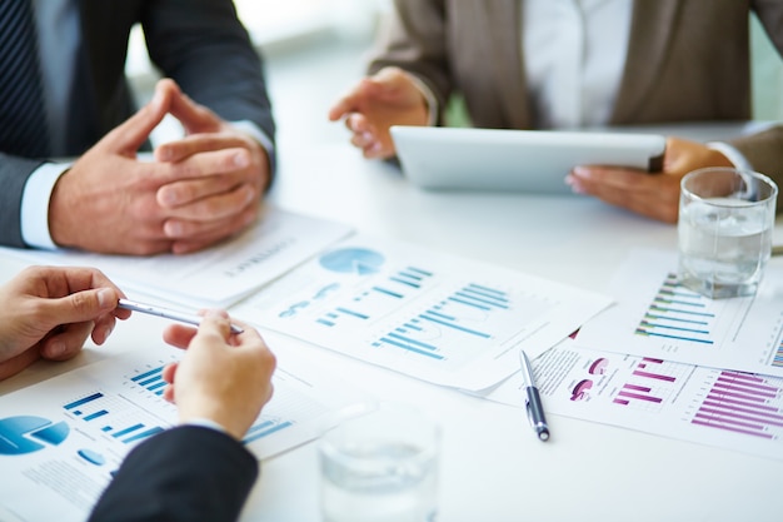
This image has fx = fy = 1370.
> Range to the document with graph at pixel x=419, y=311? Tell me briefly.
The document with graph at pixel x=419, y=311 is at a depth of 1044 millimeters.
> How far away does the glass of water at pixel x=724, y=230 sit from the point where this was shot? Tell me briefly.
The glass of water at pixel x=724, y=230 appears at a camera distance of 1054 millimeters.
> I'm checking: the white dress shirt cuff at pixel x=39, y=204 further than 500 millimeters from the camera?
yes
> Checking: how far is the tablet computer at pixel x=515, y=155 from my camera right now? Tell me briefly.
The tablet computer at pixel x=515, y=155 sits 1177 millimeters from the camera.
